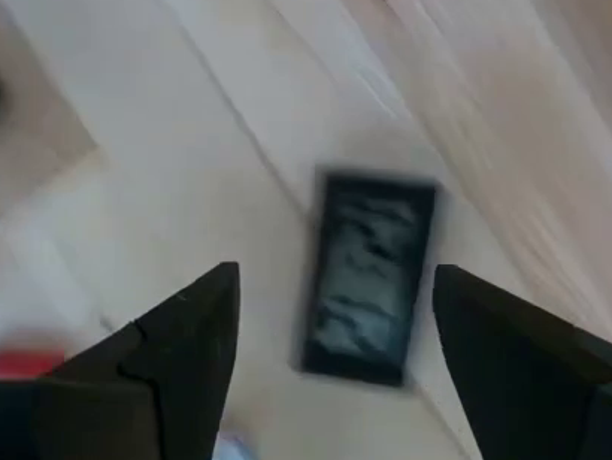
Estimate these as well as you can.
Query: Does a 1 centimetre opening suffice to grasp the small black display clock at pixel [366, 277] across its width? Reply YES or NO.
Result: NO
Query: how long the small black display clock at pixel [366, 277] is?
Result: That's around 6.1 centimetres.
Query: Work out how far the small black display clock at pixel [366, 277] is from the camera's viewpoint.
Result: Its depth is about 14.0 centimetres.
